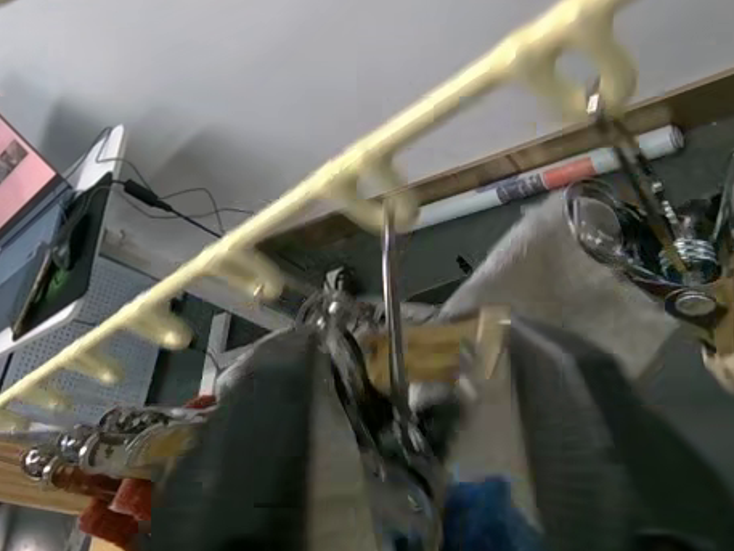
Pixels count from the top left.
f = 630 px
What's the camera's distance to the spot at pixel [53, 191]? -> 1.136m
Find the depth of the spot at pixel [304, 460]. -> 0.074m
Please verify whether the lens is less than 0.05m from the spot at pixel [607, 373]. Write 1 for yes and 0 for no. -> 0
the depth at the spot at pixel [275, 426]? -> 0.076m
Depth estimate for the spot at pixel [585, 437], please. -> 0.075m
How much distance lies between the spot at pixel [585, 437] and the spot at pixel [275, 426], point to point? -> 0.037m
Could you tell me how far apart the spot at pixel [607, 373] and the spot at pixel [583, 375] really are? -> 0.003m
